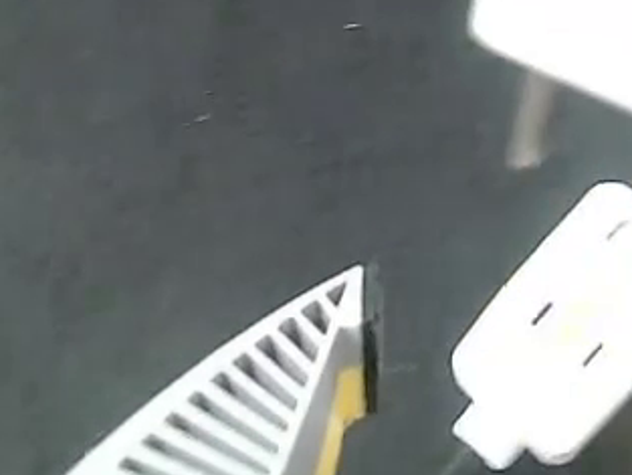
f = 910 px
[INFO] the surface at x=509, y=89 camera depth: 10 in
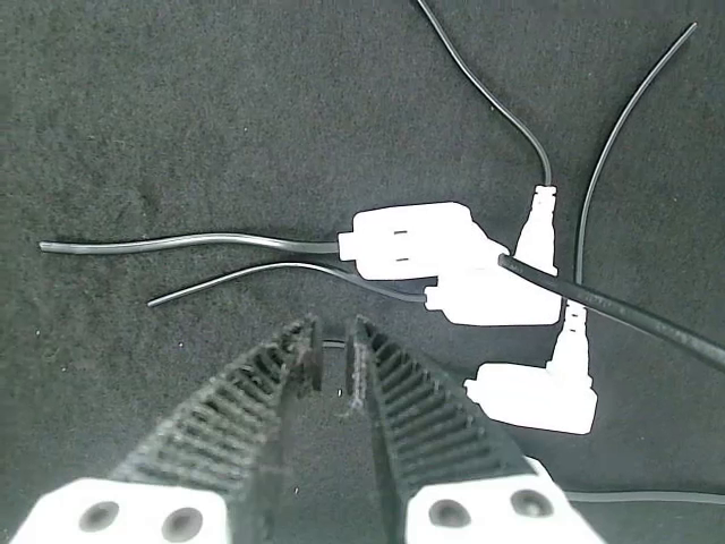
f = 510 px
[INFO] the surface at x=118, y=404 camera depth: 10 in
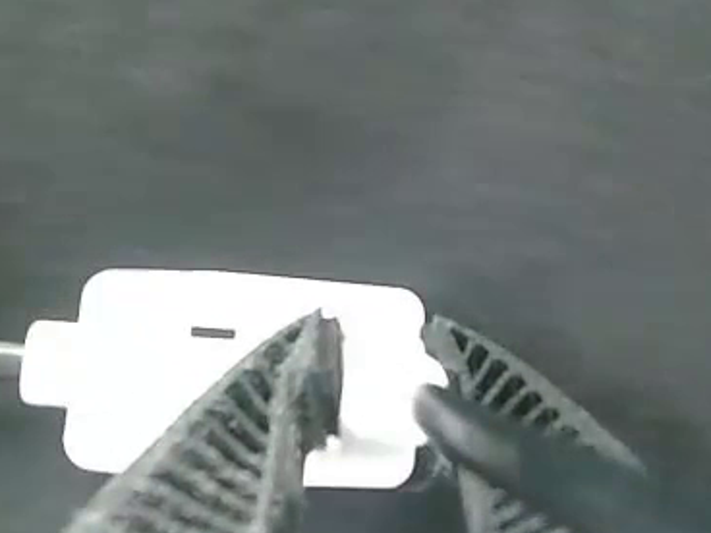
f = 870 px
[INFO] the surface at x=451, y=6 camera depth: 6 in
